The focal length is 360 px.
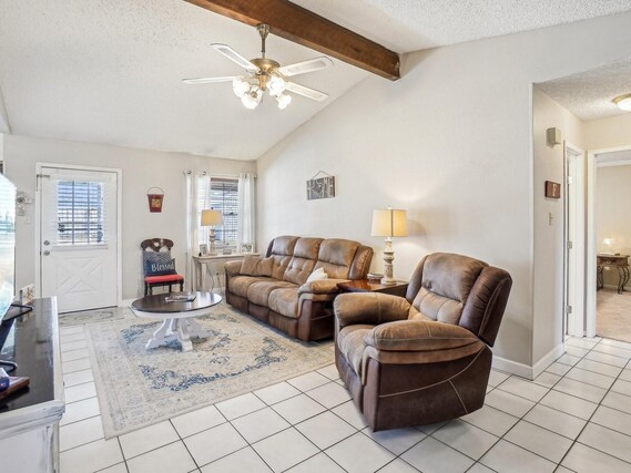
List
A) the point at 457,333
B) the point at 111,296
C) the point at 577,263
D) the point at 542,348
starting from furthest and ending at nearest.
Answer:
the point at 111,296, the point at 577,263, the point at 542,348, the point at 457,333

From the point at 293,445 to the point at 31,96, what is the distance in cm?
423

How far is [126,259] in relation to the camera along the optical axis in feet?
17.2

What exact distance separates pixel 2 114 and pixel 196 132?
205 centimetres

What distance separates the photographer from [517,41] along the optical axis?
287 cm

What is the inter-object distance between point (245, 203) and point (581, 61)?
489cm

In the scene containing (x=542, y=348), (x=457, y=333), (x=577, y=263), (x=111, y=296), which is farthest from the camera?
(x=111, y=296)

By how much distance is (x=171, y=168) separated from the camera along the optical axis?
5575 millimetres

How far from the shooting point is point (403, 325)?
2005 mm

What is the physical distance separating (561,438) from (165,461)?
7.40ft

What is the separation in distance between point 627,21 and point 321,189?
3.36m

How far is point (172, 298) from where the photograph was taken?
3.64m

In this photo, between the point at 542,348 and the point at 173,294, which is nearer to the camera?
the point at 542,348

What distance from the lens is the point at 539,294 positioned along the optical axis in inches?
116

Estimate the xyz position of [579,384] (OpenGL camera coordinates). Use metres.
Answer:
(2.06, -1.16, -2.74)

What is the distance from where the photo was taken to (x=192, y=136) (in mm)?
5143

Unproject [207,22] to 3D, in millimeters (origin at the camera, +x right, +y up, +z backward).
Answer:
(-919, 1830, -3052)

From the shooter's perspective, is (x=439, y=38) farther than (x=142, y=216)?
No

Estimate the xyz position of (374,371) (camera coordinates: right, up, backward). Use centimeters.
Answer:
(33, -76, -198)

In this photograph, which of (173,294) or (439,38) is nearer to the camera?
(439,38)

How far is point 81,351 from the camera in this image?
3.45 m

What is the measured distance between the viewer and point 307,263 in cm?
462

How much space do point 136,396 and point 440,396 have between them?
82.2 inches
